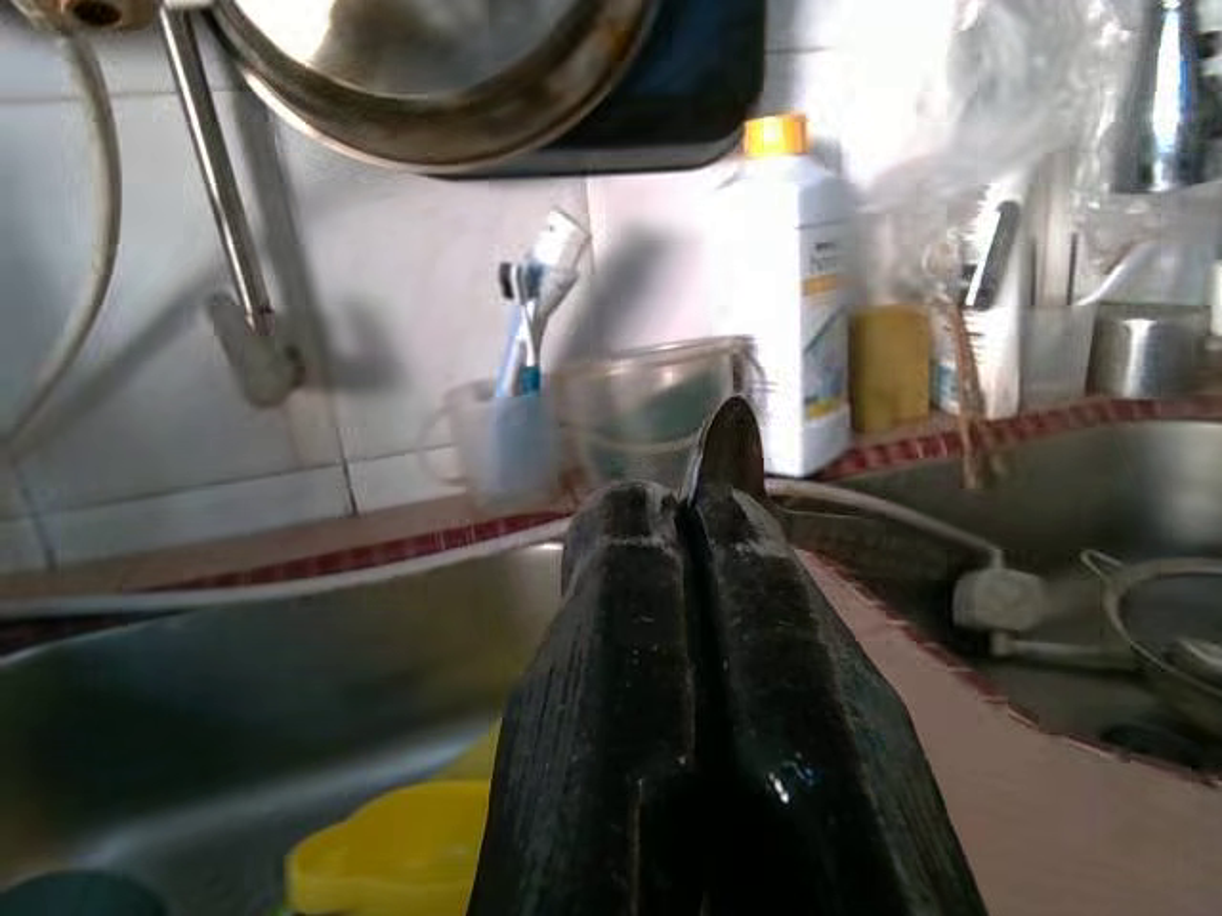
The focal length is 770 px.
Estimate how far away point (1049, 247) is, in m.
0.548
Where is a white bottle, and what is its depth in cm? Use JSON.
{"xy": [787, 210], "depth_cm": 45.9}
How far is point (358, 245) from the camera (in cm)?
49.0
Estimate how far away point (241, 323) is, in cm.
41.9
